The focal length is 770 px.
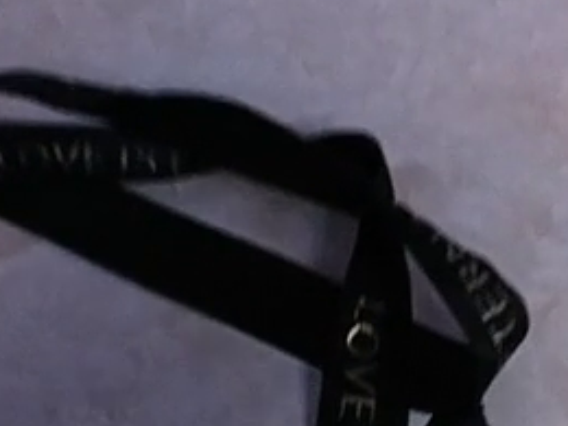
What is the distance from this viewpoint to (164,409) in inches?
7.87

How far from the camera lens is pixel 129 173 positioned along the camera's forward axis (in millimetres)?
229

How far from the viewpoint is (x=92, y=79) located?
24.8 centimetres

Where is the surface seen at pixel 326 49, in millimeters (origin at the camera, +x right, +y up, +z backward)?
(14, 56, -259)

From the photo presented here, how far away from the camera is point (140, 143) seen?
22.8cm

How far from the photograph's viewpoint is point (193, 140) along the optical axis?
0.726 ft

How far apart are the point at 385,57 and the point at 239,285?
9.6 centimetres

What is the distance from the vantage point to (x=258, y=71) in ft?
0.829

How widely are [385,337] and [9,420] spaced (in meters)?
0.106

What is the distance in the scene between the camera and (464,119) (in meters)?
0.248

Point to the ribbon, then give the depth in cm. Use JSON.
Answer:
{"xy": [365, 320], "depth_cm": 20.8}

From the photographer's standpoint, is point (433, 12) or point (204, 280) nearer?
point (204, 280)

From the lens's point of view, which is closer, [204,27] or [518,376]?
[518,376]

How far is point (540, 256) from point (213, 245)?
0.324ft

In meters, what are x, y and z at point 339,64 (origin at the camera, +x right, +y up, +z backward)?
(0.018, 0.050, -0.256)

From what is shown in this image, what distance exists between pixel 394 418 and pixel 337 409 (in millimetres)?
16

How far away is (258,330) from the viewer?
21.1 centimetres
